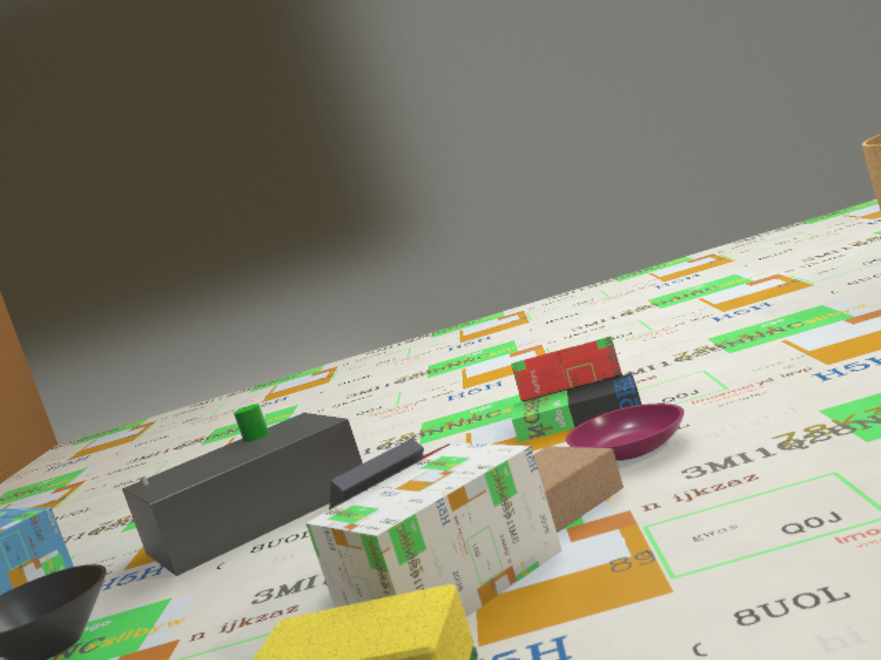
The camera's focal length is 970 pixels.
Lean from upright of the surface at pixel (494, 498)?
0°.
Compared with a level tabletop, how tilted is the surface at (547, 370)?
74°.
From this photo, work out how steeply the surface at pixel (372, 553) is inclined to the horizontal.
90°.
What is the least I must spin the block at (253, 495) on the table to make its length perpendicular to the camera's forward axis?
32°.
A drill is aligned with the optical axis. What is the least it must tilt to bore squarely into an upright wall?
9°.
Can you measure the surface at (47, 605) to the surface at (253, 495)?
0.159 metres.
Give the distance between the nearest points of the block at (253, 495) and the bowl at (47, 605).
0.048 metres.
